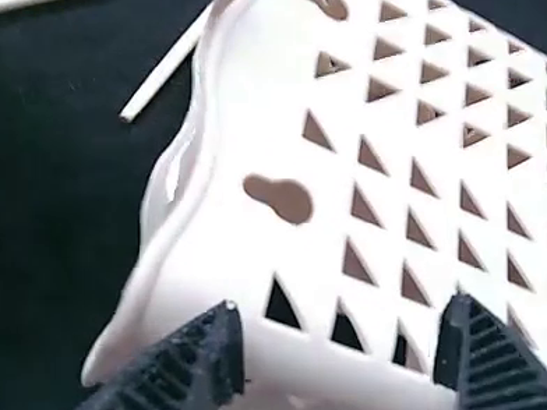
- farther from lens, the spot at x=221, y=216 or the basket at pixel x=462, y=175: the basket at pixel x=462, y=175
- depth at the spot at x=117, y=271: 8.2 inches
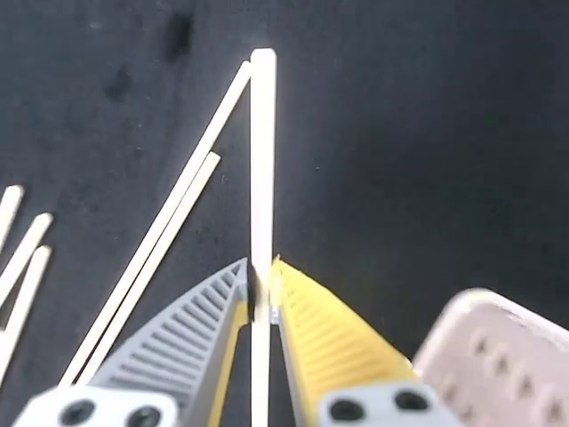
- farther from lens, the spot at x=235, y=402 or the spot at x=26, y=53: the spot at x=235, y=402
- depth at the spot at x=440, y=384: 7.9 inches
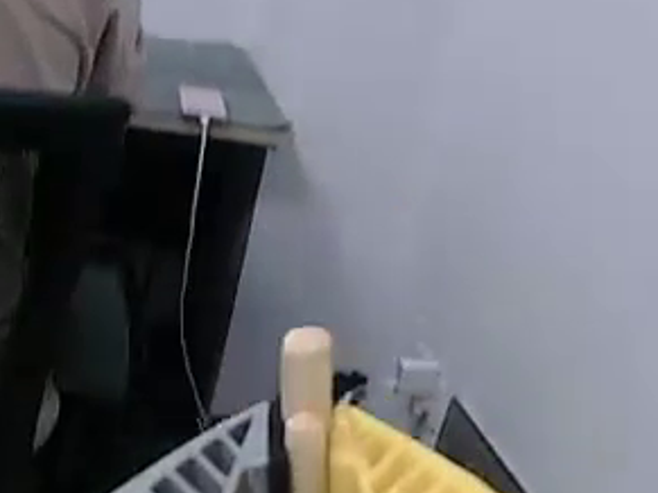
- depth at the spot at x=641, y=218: 46.0 inches
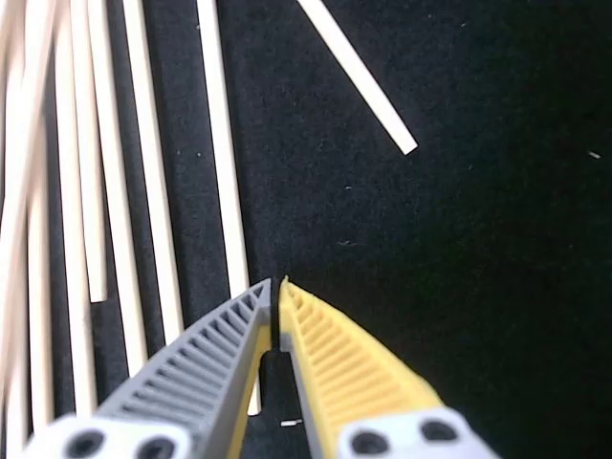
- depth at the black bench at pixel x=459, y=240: 5.4 inches
